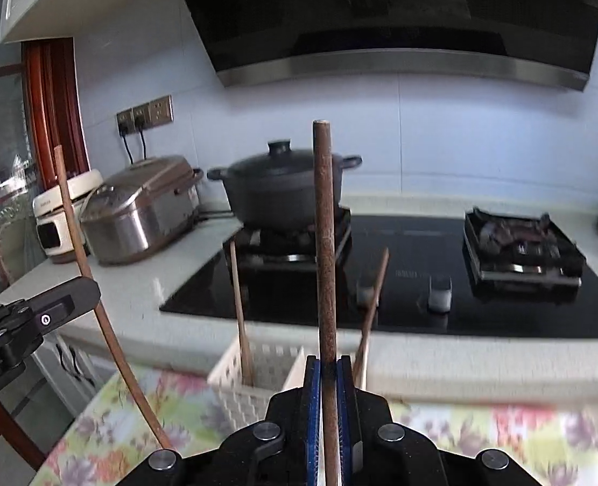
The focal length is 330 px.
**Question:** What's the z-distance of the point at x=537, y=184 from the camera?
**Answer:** 71.8 centimeters

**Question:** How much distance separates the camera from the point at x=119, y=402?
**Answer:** 46.0 centimeters

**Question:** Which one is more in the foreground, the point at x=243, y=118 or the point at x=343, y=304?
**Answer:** The point at x=343, y=304

